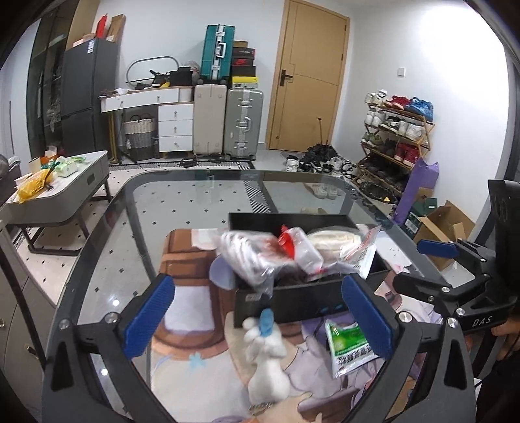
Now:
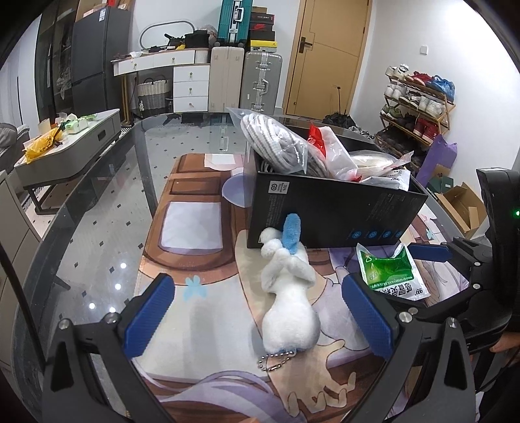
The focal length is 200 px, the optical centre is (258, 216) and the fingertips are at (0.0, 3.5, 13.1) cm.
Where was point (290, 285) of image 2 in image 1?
[266, 360]
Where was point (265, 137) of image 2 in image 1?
[240, 263]
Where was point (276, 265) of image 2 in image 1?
[255, 348]
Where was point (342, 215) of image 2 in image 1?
[308, 303]
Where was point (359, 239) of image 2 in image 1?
[327, 312]
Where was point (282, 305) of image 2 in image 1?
[261, 374]
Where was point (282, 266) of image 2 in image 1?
[259, 349]
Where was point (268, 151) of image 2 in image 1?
[243, 274]
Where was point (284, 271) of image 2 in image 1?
[261, 352]
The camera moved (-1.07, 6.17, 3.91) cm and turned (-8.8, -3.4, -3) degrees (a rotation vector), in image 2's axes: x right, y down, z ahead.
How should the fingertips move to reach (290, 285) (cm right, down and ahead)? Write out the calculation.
Match in image 1: (266, 360)
Lens distortion: too large to triangulate
Depth ≈ 12.4 cm
Right of the camera ≈ 2.1 cm
Down from the camera ≈ 4.5 cm
Offset = (right, down, depth) − fingertips = (2.1, 4.5, 12.4) − (0.0, 3.5, 13.1) = (2.1, 1.0, -0.7) cm
If I closed now, would that point be between the fingertips? maybe
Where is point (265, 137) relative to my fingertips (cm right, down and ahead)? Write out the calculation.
Match in image 1: (240, 263)
Lens distortion: small
Without the rotation = (240, 263) rotated by (8.8, 3.4, 3) degrees = (251, 231)
Parallax in y = 231 − 137 = 94 px
Pixels from centre = 231 − 216 = 15 px
Depth = (focal length × move down − pixels from centre × move ahead) / parallax = (200 × 6.17 − 15 × 3.91) / 94 = (1234 − 58.65) / 94 = 1175.35 / 94 = 12.5 cm
Right of the camera ≈ 0.4 cm
Down from the camera ≈ -5.2 cm
Offset = (right, down, depth) − fingertips = (0.4, -5.2, 12.5) − (0.0, 3.5, 13.1) = (0.4, -8.7, -0.6) cm
If I closed now, would that point be between the fingertips? no
